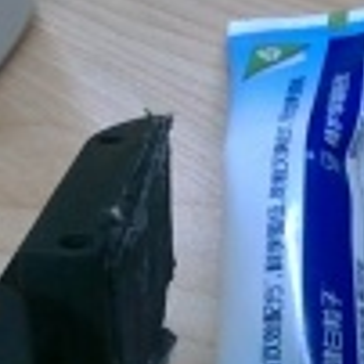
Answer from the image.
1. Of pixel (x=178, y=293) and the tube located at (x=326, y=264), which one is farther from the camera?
pixel (x=178, y=293)
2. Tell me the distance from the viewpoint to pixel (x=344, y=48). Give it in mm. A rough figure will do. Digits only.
185
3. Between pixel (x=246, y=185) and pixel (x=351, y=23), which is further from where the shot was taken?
pixel (x=351, y=23)
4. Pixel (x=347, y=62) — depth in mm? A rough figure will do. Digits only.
178
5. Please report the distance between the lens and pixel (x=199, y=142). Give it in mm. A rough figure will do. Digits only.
197
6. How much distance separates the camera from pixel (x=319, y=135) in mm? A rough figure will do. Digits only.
160
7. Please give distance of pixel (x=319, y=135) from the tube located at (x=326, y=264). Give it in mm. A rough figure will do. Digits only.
29
